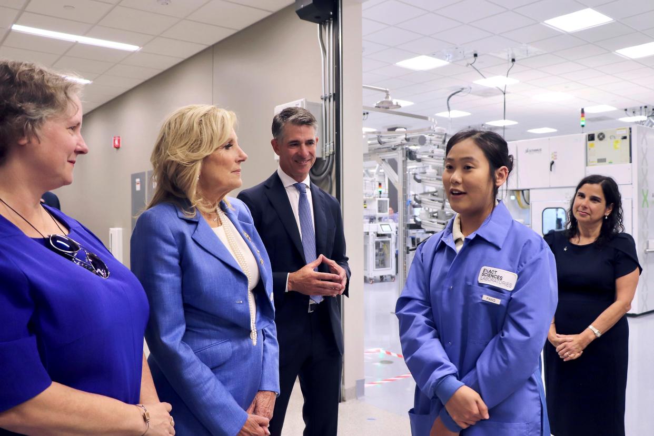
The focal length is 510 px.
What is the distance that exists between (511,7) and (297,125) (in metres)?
4.57

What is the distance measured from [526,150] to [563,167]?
665 millimetres

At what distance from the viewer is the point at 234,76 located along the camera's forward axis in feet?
16.7

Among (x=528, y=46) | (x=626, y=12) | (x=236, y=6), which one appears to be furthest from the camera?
(x=528, y=46)

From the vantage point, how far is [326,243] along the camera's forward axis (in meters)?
2.14

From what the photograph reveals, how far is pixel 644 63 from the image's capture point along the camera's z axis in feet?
25.6

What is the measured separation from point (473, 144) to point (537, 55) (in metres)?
6.72

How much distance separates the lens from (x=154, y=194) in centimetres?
146

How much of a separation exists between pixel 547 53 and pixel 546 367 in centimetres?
611

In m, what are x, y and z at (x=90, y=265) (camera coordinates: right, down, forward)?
(-0.47, 0.10, 1.03)

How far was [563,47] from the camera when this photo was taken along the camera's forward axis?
6.99 meters

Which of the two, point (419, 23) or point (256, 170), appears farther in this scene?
point (419, 23)

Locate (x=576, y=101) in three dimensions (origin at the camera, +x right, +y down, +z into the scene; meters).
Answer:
(4.89, -2.28, 10.05)

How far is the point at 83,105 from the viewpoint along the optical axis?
802cm

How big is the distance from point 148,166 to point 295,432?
4699mm

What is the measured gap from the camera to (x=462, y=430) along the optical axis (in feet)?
4.50

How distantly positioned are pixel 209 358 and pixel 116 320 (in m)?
0.38

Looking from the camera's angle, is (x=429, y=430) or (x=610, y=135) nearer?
(x=429, y=430)

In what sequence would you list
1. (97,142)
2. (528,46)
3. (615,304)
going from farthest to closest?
(97,142), (528,46), (615,304)

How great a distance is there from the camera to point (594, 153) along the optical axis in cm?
688

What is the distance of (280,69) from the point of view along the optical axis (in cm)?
436

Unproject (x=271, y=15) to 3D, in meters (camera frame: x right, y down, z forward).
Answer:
(-0.49, -1.78, 4.51)

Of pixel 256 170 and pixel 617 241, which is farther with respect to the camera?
pixel 256 170
